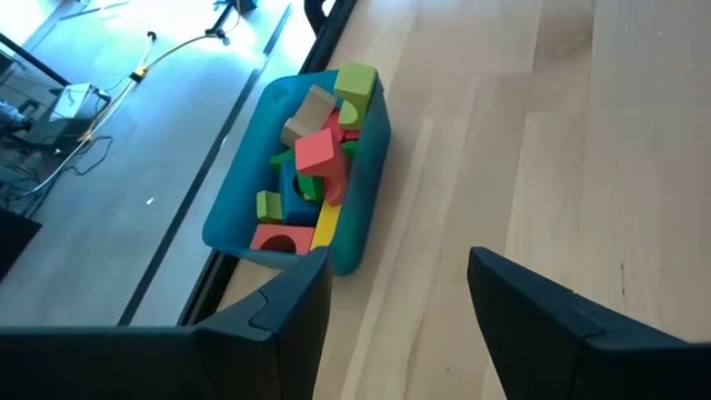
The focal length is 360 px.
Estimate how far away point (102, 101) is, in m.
2.632
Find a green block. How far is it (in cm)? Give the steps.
Position in the image: (268, 199)
Opposite edges: (269, 191), (269, 222)
Apparent span = 222 - 191 = 31 px
Physical span ≈ 3.0 cm
Distance from the camera = focal length · physical span / apparent span = 360 · 3.0 / 31 = 34.8 cm
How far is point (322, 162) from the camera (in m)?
0.256
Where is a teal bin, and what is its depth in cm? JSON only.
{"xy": [230, 223], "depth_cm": 31.9}
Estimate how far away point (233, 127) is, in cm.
195.9
